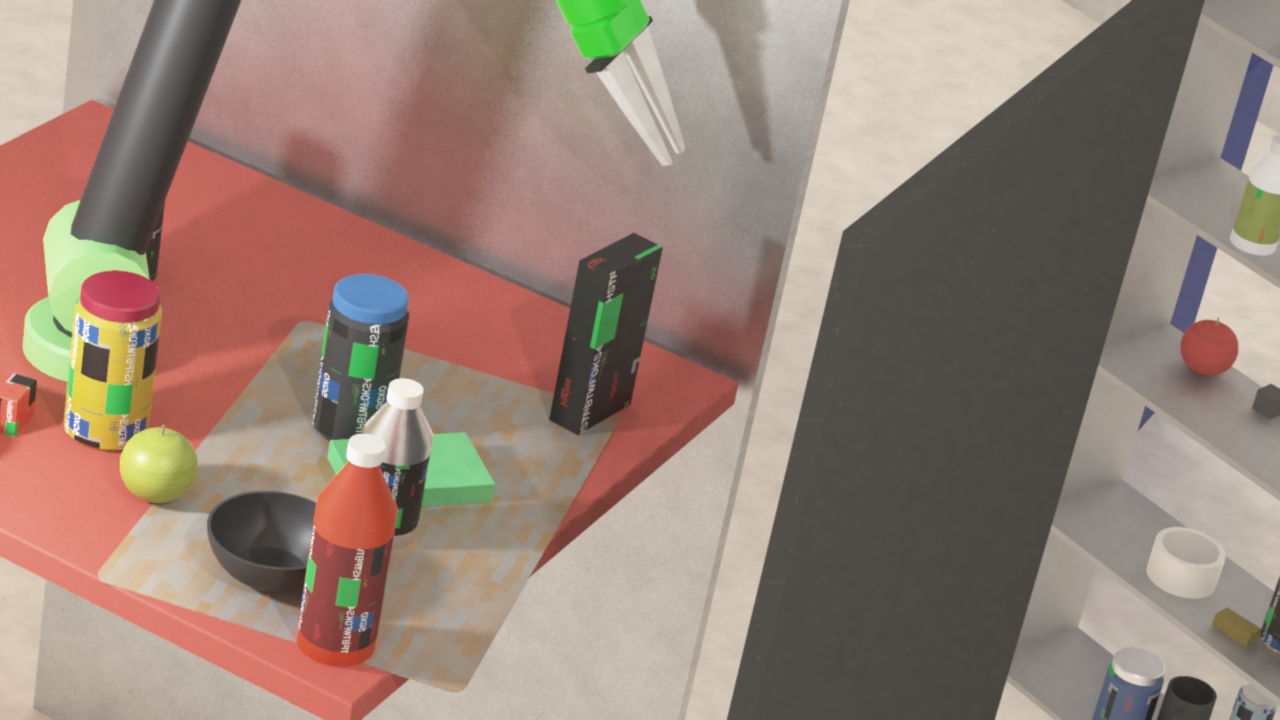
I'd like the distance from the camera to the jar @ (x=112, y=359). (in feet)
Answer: 9.2 ft
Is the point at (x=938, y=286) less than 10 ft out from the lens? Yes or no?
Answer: yes
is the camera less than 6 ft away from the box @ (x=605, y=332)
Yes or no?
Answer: no
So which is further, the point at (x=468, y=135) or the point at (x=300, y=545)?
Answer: the point at (x=468, y=135)
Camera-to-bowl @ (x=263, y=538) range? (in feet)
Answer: 9.1 ft
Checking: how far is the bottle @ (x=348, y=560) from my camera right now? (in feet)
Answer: 8.5 ft
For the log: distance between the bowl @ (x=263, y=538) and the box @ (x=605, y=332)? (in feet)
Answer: 1.3 ft
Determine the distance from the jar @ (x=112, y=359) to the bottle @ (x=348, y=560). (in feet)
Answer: 1.2 ft
